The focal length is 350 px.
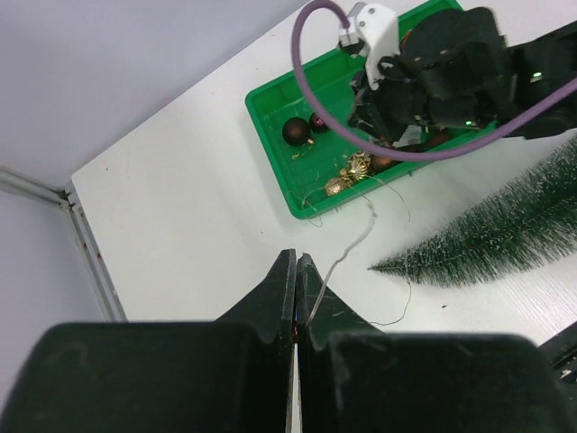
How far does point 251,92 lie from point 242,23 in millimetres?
181

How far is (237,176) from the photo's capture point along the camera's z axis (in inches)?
24.61

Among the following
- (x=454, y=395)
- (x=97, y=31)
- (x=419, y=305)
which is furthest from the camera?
(x=97, y=31)

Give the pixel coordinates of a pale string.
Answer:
(347,248)

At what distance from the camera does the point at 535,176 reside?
466 millimetres

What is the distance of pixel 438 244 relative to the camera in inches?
18.71

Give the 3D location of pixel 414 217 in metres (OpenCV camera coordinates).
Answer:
(0.182, 0.001, 0.529)

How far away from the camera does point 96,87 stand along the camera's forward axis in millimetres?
611

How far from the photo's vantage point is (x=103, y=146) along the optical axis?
71.6 cm

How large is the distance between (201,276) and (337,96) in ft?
1.270

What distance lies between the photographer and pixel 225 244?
592 millimetres

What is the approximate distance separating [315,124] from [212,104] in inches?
9.04

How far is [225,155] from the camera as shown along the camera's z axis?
25.35 inches

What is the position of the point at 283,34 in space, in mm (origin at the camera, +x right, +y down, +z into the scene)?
(-19, -361, 693)

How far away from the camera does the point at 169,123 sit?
2.289 ft

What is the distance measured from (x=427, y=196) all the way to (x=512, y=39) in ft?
1.010

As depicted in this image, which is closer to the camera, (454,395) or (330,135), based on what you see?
(454,395)

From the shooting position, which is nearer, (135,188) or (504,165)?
(504,165)
